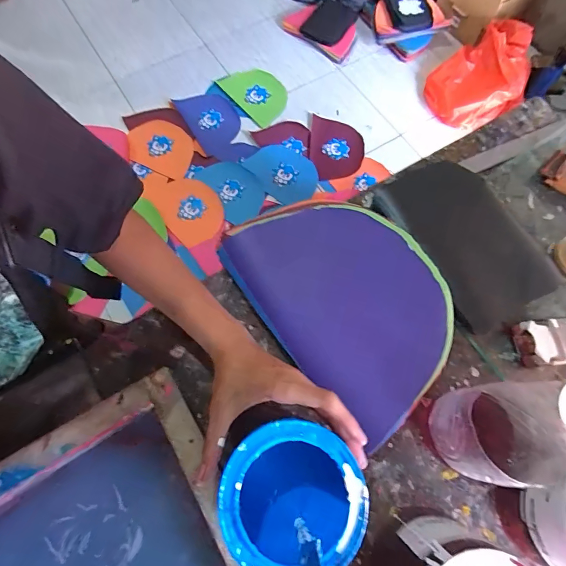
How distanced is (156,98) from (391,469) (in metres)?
1.609

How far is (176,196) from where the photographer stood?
126.3 cm

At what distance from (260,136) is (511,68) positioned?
3.013 feet

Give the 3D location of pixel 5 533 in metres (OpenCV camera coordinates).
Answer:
(-0.286, 0.258, 0.368)

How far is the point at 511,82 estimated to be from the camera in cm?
124.8

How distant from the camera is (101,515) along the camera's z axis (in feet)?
1.221

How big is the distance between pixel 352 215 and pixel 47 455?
438mm

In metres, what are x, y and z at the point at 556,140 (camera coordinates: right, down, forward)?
(0.423, -0.221, 0.550)

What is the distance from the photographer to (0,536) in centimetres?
36.6

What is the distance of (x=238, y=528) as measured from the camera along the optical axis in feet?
0.869

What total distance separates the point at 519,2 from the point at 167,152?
1.463m

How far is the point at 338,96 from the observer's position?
1422 mm

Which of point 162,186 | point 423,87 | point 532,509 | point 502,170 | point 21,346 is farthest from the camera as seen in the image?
point 423,87

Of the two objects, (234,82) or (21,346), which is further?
(234,82)

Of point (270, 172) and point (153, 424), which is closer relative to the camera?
point (153, 424)

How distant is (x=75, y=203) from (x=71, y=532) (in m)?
0.333

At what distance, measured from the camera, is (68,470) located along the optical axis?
38.8cm

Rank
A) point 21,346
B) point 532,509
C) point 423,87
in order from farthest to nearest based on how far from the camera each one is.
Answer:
point 423,87 → point 21,346 → point 532,509

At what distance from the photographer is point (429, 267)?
1.484ft

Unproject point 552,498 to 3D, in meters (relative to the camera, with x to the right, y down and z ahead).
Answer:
(0.245, 0.196, 0.324)

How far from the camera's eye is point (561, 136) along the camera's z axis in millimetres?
554

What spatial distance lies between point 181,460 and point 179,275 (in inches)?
7.65

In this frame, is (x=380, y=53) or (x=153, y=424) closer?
(x=153, y=424)
